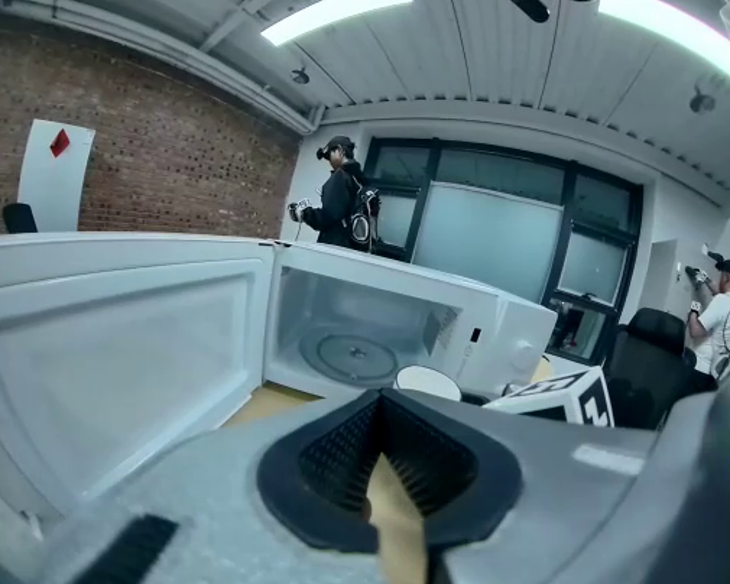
Pixel (391, 172) sits 2.80 m from the camera.
The image puts pixel (363, 145) at a depth of 2.70 m.
The distance of pixel (229, 169) from pixel (474, 194) is about 3.07 m.
From the camera's viewpoint, the farther of pixel (528, 178) and pixel (268, 201) is pixel (268, 201).
Pixel (474, 194) sits 2.31 m from the camera.
